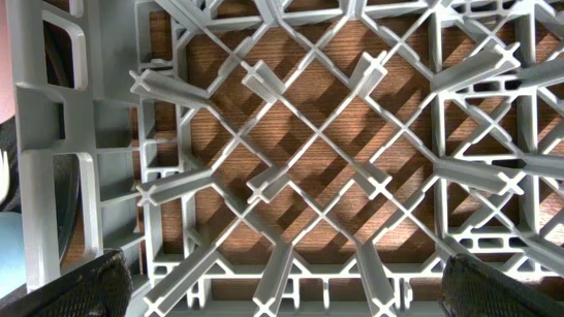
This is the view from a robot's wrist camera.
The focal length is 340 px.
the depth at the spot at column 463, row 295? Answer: 3.4 inches
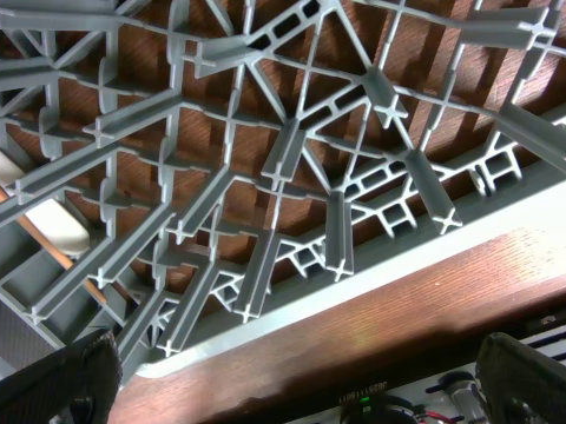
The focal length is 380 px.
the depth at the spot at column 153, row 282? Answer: 12.2 inches
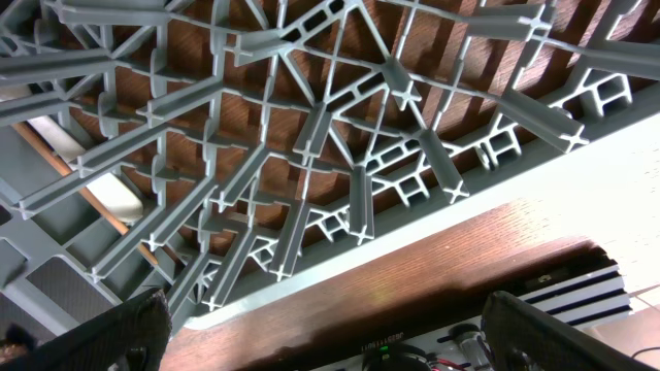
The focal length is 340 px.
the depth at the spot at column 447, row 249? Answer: 11.3 inches
